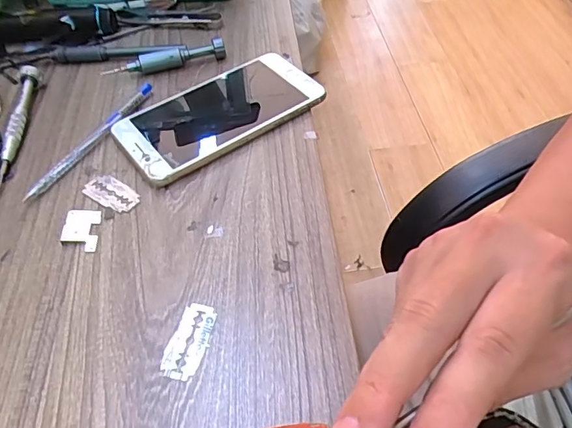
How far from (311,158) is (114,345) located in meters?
0.178

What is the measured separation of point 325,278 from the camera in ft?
0.927

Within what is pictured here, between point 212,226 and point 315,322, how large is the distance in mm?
93

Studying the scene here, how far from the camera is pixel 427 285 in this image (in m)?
0.193

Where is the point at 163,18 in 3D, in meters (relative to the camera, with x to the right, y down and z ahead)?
(-0.119, -0.191, 0.473)

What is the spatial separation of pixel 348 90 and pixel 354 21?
395 mm

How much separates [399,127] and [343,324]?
1.278 metres

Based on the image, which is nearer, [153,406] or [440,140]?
[153,406]

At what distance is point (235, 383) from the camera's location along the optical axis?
245mm

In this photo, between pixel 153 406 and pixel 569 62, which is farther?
pixel 569 62

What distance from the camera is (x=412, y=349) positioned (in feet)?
0.569

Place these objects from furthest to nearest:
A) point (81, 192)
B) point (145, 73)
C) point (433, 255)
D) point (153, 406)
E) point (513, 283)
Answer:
point (145, 73), point (81, 192), point (153, 406), point (433, 255), point (513, 283)

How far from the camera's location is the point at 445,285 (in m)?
0.185

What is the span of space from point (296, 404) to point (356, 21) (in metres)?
1.849

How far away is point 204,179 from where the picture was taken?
337 millimetres

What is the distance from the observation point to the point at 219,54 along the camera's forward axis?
1.385 ft

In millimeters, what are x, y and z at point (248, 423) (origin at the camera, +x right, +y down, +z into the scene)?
(-18, 101, 232)

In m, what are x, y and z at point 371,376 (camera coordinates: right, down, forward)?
(0.031, 0.059, 0.174)

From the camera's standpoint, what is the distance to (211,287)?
281mm

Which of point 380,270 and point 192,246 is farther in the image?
point 380,270

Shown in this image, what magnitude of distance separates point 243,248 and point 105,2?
35.5cm

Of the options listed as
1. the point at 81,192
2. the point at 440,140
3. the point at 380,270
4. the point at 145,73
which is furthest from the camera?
the point at 440,140

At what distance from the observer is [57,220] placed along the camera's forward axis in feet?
1.048
